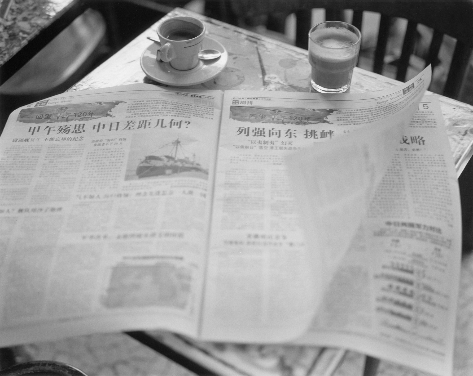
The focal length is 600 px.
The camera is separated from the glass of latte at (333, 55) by 801 mm.
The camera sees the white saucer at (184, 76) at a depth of 842 mm.
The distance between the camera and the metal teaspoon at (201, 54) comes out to 866 mm.
